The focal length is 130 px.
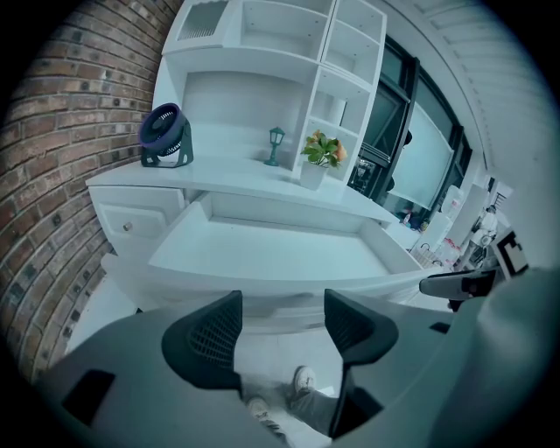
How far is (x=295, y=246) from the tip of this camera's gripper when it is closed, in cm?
23.2

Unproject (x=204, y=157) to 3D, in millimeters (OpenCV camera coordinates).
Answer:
(-363, -317, 523)

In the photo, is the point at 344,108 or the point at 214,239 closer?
the point at 214,239

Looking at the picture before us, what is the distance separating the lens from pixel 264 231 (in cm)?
36.6

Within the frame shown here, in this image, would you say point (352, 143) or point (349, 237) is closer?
point (349, 237)

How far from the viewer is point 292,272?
266 mm

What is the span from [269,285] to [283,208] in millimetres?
301

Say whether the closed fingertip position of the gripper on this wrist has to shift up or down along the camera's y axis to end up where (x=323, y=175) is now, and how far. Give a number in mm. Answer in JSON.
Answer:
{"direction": "up", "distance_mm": 181}

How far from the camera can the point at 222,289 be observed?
0.09 metres

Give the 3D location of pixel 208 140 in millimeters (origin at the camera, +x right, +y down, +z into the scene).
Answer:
(-462, -531, 682)

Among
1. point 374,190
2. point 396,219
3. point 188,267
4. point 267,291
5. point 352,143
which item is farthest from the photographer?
point 374,190

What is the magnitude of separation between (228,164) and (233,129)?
434 millimetres

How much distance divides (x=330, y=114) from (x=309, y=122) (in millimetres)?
343

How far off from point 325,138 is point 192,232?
1.218 feet

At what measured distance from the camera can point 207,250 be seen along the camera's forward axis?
26.0 cm

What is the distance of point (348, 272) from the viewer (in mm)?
296

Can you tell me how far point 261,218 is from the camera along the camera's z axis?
39.8cm

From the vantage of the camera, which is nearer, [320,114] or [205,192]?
[205,192]

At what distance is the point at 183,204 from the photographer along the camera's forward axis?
25.7 centimetres

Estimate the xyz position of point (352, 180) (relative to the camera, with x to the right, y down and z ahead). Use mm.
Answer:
(815, -527, 1416)

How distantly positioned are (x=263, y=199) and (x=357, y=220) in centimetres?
33.9

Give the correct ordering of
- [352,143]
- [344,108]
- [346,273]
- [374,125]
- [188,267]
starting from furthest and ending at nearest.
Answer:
[374,125] > [344,108] > [352,143] > [346,273] > [188,267]

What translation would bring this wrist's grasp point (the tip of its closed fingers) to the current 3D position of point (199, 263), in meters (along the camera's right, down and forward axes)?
(-0.168, 0.021, 0.118)

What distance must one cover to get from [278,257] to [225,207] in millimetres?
213

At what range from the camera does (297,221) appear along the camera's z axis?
41.9 centimetres

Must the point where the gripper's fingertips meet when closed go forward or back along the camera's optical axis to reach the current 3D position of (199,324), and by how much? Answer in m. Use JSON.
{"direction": "back", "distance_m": 0.063}

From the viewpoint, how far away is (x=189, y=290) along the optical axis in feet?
0.28
